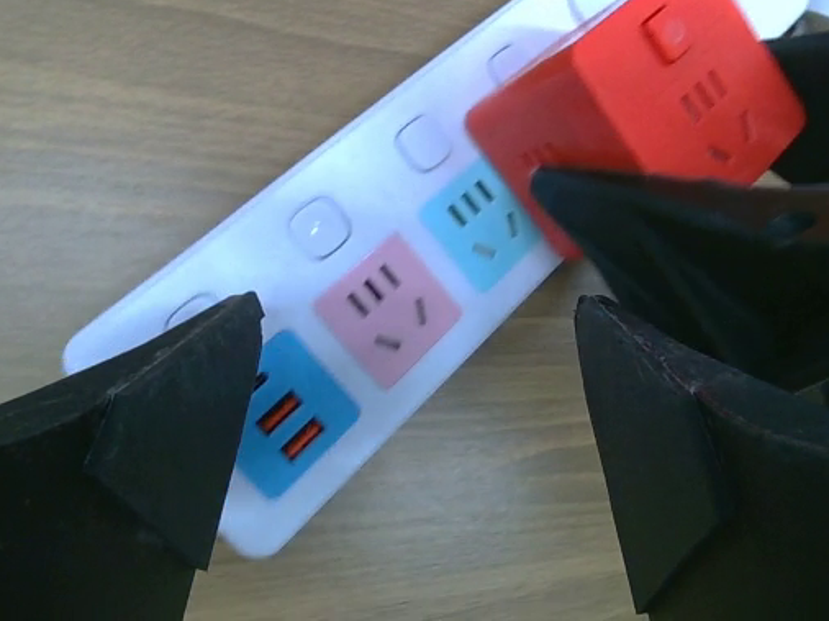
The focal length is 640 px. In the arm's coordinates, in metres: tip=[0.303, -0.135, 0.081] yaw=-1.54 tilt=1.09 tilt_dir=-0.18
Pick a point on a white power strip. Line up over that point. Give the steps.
White power strip: at (385, 256)
Spot straight below the gripper: (375, 313)
Gap right in the image ≈ 0.002 m
Gap up in the image ≈ 0.016 m
Image right, in the arm's axes = (cos(yaw), sin(yaw)) = (cos(-1.54), sin(-1.54)) = (0.031, -1.000)
Image up, in the arm's axes = (-sin(yaw), cos(yaw)) = (1.000, 0.031)
Move = gap right * image right + gap up * image up = 0.002 * (0.031, -1.000) + 0.016 * (1.000, 0.031) = (0.016, -0.002) m
Goal = tip + move = (0.303, -0.135) + (0.016, -0.002) = (0.319, -0.137) m
Length of the move = sqrt(0.016^2 + (-0.002)^2) = 0.016 m
Already lined up (within 0.02 m)? 0.016 < 0.02, so yes
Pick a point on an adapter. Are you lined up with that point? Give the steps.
Adapter: at (665, 87)
Spot straight below the gripper: (375, 313)
Gap right in the image ≈ 0.055 m
Gap up in the image ≈ 0.052 m
Image right, in the arm's axes = (cos(yaw), sin(yaw)) = (cos(-1.54), sin(-1.54)) = (0.031, -1.000)
Image up, in the arm's axes = (-sin(yaw), cos(yaw)) = (1.000, 0.031)
Move = gap right * image right + gap up * image up = 0.055 * (0.031, -1.000) + 0.052 * (1.000, 0.031) = (0.054, -0.053) m
Goal = tip + move = (0.303, -0.135) + (0.054, -0.053) = (0.357, -0.188) m
Length of the move = sqrt(0.054^2 + (-0.053)^2) = 0.076 m
Lined up (within 0.02 m)? 0.076 >= 0.02, so no
